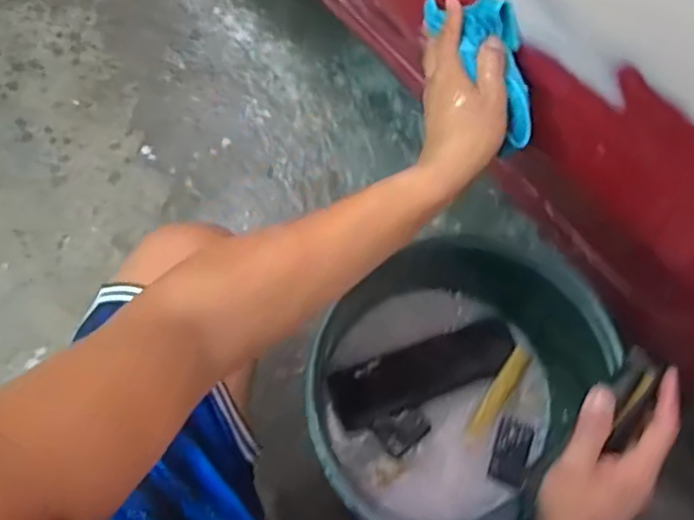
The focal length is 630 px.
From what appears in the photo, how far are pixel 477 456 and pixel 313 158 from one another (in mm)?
530

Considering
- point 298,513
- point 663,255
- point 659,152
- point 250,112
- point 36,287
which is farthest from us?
point 250,112

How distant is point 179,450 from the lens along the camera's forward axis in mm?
537

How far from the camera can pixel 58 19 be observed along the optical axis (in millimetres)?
1089

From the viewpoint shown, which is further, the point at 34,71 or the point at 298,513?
the point at 34,71

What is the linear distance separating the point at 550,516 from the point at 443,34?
41.3cm

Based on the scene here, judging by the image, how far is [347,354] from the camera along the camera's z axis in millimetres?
761

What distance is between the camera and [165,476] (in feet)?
1.701

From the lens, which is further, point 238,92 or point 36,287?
point 238,92

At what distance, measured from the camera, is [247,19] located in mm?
1104

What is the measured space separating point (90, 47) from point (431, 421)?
2.794ft

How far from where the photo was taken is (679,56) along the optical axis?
44.3 cm

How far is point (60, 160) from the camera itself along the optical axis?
1001 millimetres

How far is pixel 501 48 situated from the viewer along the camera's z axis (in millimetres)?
533

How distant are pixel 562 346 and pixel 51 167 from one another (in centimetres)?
82.4

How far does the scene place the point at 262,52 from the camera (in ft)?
3.548

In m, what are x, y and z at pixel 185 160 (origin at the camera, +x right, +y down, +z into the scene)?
(-0.261, -0.161, 1.003)

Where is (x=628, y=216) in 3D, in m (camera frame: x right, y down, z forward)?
(0.255, -0.039, 0.570)

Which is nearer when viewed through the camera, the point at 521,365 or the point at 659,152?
the point at 659,152

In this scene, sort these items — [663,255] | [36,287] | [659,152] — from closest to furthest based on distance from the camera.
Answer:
1. [659,152]
2. [663,255]
3. [36,287]

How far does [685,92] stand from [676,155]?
55 millimetres

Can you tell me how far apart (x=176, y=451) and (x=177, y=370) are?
18.5 cm

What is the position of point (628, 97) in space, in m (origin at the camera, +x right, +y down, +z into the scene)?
(0.217, -0.126, 0.487)
